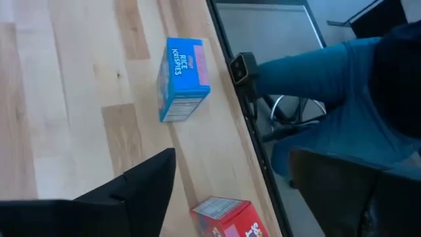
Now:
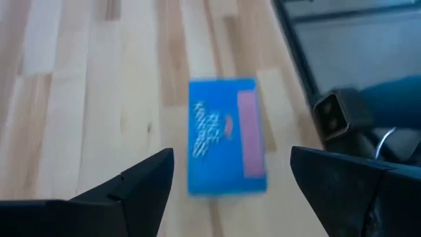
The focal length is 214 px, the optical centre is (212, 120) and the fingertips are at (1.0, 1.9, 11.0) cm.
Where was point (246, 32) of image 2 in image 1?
[184, 6]
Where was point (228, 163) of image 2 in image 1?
[192, 79]
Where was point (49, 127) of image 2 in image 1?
[25, 72]
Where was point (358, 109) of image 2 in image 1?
[253, 64]
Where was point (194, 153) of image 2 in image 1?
[176, 73]
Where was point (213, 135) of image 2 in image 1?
[184, 65]
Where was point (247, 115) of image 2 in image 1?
[200, 58]
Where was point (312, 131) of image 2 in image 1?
[228, 80]
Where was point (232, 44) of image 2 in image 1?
[175, 15]
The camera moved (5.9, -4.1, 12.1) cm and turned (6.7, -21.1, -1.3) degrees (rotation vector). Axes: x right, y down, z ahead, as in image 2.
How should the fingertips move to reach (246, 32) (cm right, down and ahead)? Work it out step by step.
In image 1: (184, 6)
Lens distortion: small
Corrected for the turn = (184, 6) rotated by (-6.7, 21.1, 1.3) degrees = (266, 35)
Disparity in x = 266 - 246 = 20 px
Pixels from centre = 266 - 212 = 54 px
Depth = (focal length × move right - pixels from centre × move ahead) / disparity = (214 × 5.9 - 54 × 12.1) / 20 = (1262.6 - 653.4) / 20 = 609.2 / 20 = 30.5 cm
Right of the camera = (x - centre x) × depth / focal length = (246 - 212) × 30.5 / 214 = 4.8 cm
Down from the camera = (y - centre y) × depth / focal length = (32 - 120) × 30.5 / 214 = -12.5 cm
Offset = (right, down, depth) - fingertips = (4.8, -12.5, 30.5) - (1.0, 1.9, 11.0) = (3.8, -14.4, 19.5) cm
Would the fingertips close on that exact spot? no
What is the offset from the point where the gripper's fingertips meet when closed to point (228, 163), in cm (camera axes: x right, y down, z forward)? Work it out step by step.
In image 1: (192, 79)
Lens distortion: small
Corrected for the turn = (192, 79) rotated by (-6.7, 21.1, 1.3) degrees = (273, 104)
Disparity in y = 104 - 163 = -59 px
Pixels from centre = 104 - 120 = -16 px
Depth = (focal length × move down - pixels from centre × move ahead) / disparity = (214 × (-4.1) - (-16) × 12.1) / (-59) = (-877.4 - (-193.6)) / (-59) = -683.8 / (-59) = 11.6 cm
Right of the camera = (x - centre x) × depth / focal length = (228 - 212) × 11.6 / 214 = 0.9 cm
Down from the camera = (y - centre y) × depth / focal length = (163 - 120) × 11.6 / 214 = 2.3 cm
Offset = (right, down, depth) - fingertips = (0.9, 2.3, 11.6) - (1.0, 1.9, 11.0) = (-0.1, 0.4, 0.6) cm
Would the fingertips close on that exact spot? yes
